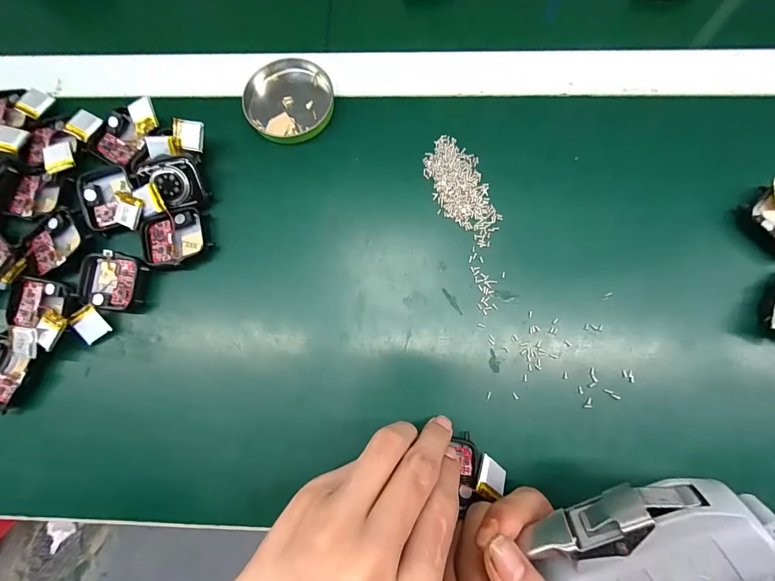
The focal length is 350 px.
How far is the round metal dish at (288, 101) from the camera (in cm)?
26.0
